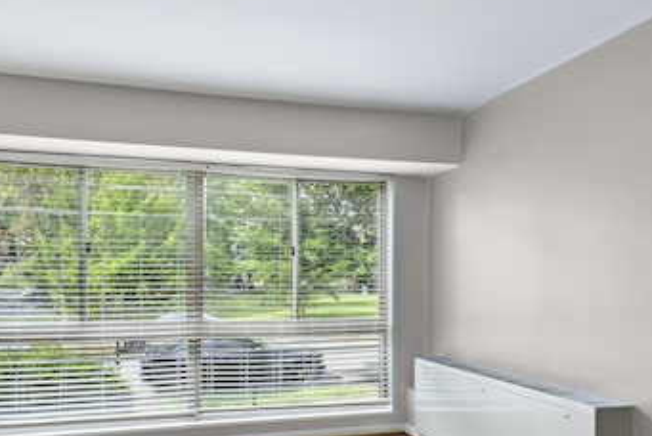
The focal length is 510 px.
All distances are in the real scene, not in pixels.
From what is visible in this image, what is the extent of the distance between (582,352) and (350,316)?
1.86 meters

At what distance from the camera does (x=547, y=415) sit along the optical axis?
2.89 meters

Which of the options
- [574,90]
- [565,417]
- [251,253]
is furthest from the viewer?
[251,253]

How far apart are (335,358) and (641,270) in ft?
7.81

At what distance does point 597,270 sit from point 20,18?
3313mm

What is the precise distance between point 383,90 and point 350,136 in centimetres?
43

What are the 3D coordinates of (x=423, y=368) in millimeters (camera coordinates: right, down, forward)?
(755, 1214, 4118)

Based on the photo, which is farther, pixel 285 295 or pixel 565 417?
pixel 285 295

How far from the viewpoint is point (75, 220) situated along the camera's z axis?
364cm

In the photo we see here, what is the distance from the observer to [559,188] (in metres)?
3.36

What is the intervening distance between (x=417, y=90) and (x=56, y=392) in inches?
133

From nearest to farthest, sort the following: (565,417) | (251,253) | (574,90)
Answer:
(565,417) < (574,90) < (251,253)

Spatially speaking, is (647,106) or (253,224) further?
(253,224)

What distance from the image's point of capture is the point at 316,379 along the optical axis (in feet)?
14.1

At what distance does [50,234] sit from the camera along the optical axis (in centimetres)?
355

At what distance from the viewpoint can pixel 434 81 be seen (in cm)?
361

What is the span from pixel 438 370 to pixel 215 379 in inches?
68.7

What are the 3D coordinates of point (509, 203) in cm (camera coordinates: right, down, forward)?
(124, -7, 377)

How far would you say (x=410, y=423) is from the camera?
4399 millimetres

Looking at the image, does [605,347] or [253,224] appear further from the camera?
[253,224]

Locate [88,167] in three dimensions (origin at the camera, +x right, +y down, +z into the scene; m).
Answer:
(-1.78, -0.37, 3.70)

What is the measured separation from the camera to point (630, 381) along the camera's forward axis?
2769mm

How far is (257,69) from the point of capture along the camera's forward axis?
325 cm
